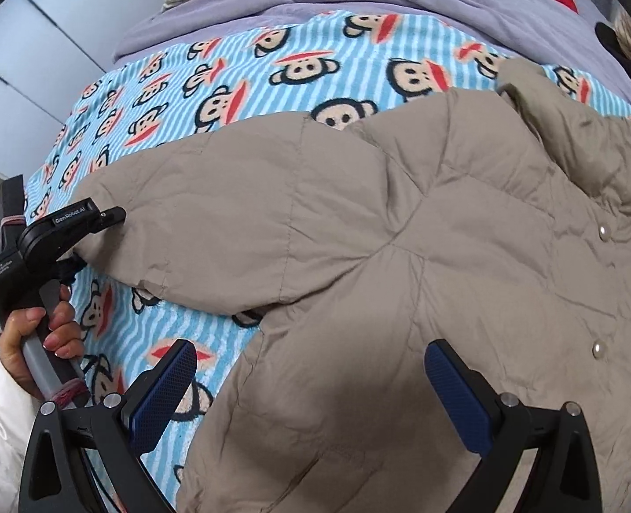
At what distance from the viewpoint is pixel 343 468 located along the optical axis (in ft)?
0.428

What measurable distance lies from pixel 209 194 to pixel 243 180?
0.032 meters

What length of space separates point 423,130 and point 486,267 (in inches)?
4.37

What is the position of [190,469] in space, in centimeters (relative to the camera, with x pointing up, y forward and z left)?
(-16.2, 14.1, 9.5)

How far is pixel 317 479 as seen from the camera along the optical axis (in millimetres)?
129

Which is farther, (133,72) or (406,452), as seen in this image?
(133,72)

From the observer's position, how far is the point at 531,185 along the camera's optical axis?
0.501ft

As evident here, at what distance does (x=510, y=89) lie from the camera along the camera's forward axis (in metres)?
0.161

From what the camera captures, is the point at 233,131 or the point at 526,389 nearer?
the point at 526,389

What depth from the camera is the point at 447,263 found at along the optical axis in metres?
0.156

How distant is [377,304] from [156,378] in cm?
12.4

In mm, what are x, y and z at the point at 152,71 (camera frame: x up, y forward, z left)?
(365, 364, 314)

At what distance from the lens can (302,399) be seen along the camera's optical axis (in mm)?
150

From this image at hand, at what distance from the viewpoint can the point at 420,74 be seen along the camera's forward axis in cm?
22.5

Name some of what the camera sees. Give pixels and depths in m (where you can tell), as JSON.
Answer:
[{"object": "blue striped monkey-print blanket", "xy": [210, 95], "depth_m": 0.281}, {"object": "collar", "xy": [581, 140]}, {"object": "tan puffer jacket", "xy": [448, 249], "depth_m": 0.158}]

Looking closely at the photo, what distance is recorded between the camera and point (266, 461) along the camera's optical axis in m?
0.136

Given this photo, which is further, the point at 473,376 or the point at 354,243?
the point at 354,243

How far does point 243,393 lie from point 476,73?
0.381 meters
